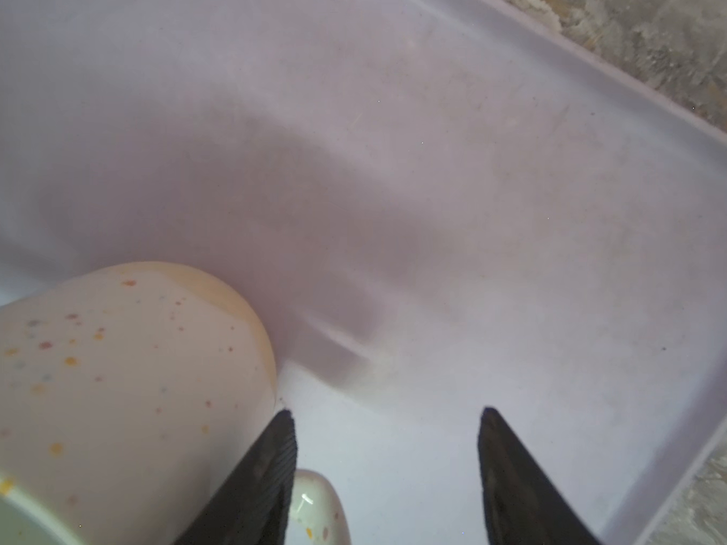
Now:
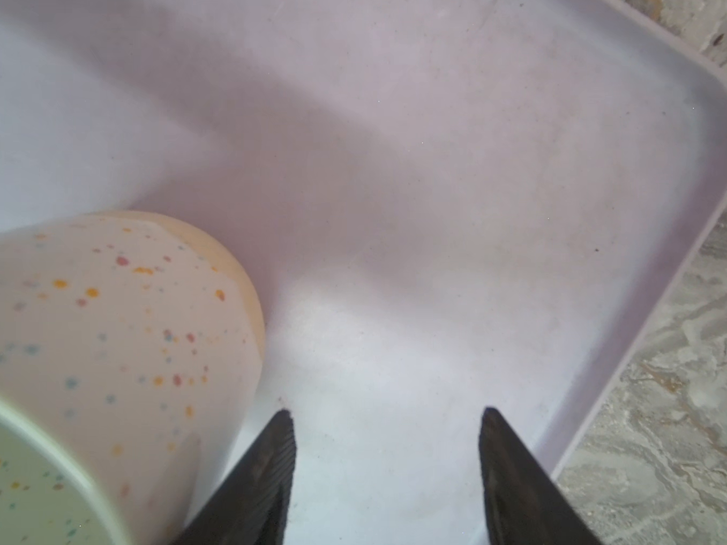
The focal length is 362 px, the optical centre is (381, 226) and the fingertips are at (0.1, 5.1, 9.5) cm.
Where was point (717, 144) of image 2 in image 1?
out of view
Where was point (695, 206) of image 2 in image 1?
out of view
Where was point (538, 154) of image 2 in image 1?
[605, 253]
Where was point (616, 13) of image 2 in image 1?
[689, 126]
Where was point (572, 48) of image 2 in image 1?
[643, 154]
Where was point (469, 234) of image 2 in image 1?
[528, 328]
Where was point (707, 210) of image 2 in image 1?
out of view
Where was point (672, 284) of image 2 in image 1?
out of view
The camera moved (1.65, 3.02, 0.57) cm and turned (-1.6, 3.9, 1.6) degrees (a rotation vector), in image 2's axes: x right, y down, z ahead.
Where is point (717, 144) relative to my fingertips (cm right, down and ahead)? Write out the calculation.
Same point in image 1: out of view, so can't triangulate
Estimated depth ≈ 14.0 cm
Right of the camera ≈ 13.0 cm
Down from the camera ≈ -2.9 cm
Offset = (right, down, depth) − fingertips = (13.0, -2.9, 14.0) − (0.1, 5.1, 9.5) = (12.9, -8.0, 4.5) cm
Between the fingers? no
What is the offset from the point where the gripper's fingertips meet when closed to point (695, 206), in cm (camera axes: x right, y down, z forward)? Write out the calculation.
Same point in image 1: out of view, so can't triangulate
Estimated depth ≈ 14.5 cm
Right of the camera = (x − centre x) × depth / focal length = (695 − 381) × 14.5 / 362 = 12.6 cm
Down from the camera = (y − centre y) × depth / focal length = (206 − 226) × 14.5 / 362 = -0.8 cm
Offset = (right, down, depth) − fingertips = (12.6, -0.8, 14.5) − (0.1, 5.1, 9.5) = (12.5, -5.9, 5.0) cm
Between the fingers? no
